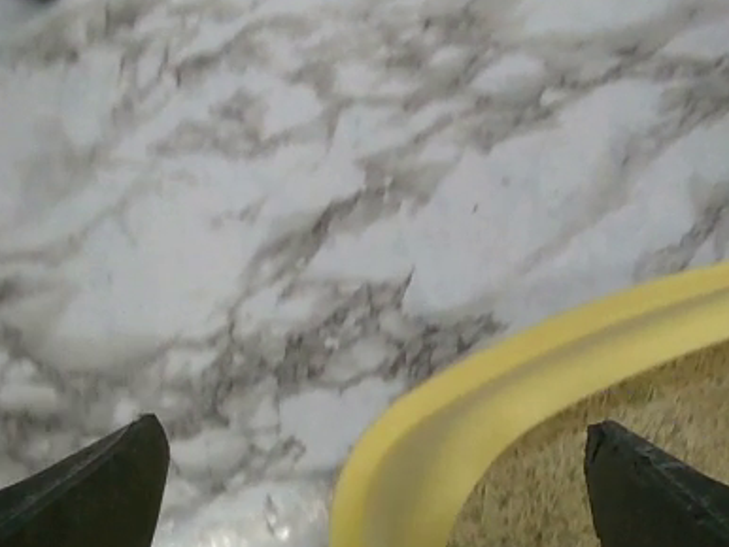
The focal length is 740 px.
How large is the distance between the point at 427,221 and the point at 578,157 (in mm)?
92

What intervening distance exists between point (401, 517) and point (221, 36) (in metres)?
0.326

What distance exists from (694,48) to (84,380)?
38.6 centimetres

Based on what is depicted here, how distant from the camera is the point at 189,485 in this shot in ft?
1.204

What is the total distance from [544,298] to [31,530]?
0.322m

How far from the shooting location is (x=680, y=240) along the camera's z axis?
392mm

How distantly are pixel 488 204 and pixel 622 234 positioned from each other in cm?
7.4

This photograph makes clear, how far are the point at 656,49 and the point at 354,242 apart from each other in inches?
8.22

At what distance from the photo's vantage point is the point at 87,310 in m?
0.399

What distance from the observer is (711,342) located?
22.6 cm

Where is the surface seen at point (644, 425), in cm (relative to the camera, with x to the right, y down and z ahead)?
(12.7, 6.9, 32.3)

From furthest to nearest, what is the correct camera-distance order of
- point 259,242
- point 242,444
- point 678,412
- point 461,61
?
point 461,61
point 259,242
point 242,444
point 678,412

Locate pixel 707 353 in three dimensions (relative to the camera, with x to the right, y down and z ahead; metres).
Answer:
(0.166, 0.039, 0.347)

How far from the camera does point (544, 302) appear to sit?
38.6 cm

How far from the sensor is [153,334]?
39.3 centimetres

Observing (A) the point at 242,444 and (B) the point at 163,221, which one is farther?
(B) the point at 163,221

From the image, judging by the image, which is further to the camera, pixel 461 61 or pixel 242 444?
pixel 461 61

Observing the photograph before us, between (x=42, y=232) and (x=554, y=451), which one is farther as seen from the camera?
(x=42, y=232)

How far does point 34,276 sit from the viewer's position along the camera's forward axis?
407 mm

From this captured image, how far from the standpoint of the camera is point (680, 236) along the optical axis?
0.393 m

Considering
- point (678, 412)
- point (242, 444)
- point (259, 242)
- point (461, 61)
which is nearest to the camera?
point (678, 412)

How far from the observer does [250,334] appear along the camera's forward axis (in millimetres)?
390

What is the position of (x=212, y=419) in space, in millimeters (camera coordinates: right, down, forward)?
(-77, 75, 377)
